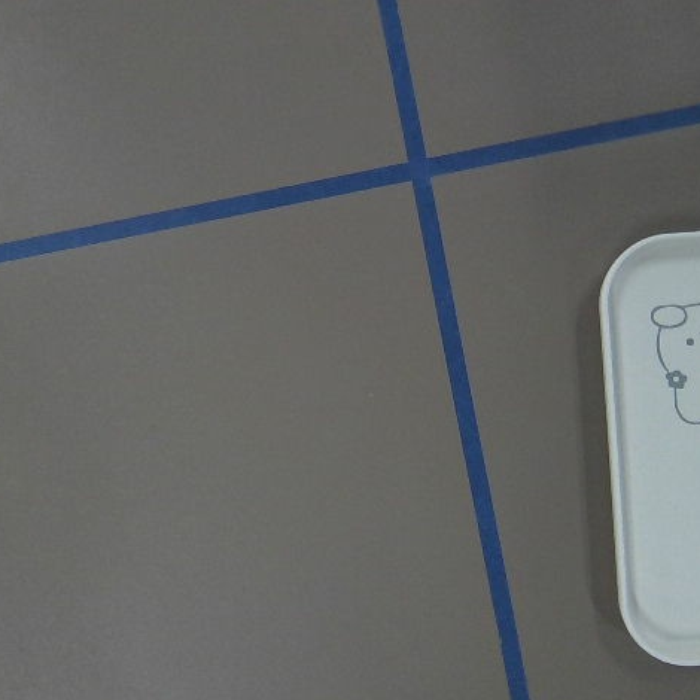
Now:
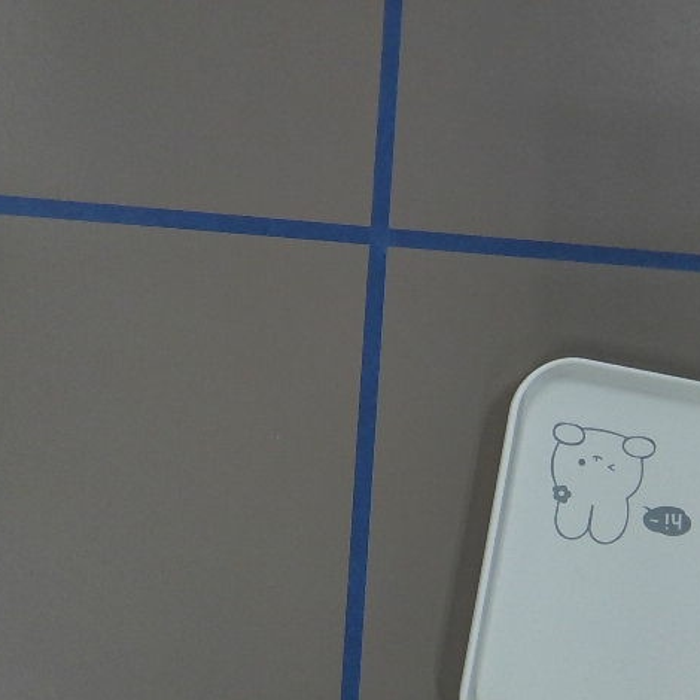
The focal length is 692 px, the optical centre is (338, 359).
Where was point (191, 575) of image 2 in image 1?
[323, 547]
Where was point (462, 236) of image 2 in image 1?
[504, 144]
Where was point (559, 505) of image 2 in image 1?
[676, 392]
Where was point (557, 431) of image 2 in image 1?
[656, 316]
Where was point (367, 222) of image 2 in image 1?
[403, 159]
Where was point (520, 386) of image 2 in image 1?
[605, 280]
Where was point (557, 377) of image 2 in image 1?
[642, 260]
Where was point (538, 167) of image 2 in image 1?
[565, 50]
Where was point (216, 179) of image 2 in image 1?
[245, 159]
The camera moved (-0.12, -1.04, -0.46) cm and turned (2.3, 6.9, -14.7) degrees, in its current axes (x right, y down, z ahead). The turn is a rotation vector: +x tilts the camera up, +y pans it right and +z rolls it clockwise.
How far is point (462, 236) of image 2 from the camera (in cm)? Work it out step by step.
Same point in image 1: (504, 144)
Lens distortion: small
Corrected for the turn = (504, 144) rotated by (-2.3, -6.9, 14.7) degrees = (461, 216)
Disparity in y = 216 - 236 = -20 px
Pixels from centre = 216 - 359 = -143 px
Depth = (focal length × move down - pixels from centre × move ahead) / disparity = (692 × (-1.04) - (-143) × (-0.46)) / (-20) = (-719.68 - 65.78) / (-20) = -785.46 / (-20) = 39.3 cm
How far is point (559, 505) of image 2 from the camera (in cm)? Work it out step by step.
Same point in image 1: (676, 392)
Lens distortion: small
Corrected for the turn = (676, 392) rotated by (-2.3, -6.9, 14.7) degrees = (559, 488)
Disparity in y = 488 - 505 = -17 px
Pixels from centre = 488 - 359 = 129 px
Depth = (focal length × move down - pixels from centre × move ahead) / disparity = (692 × (-1.04) - 129 × (-0.46)) / (-17) = (-719.68 - (-59.34)) / (-17) = -660.34 / (-17) = 38.8 cm
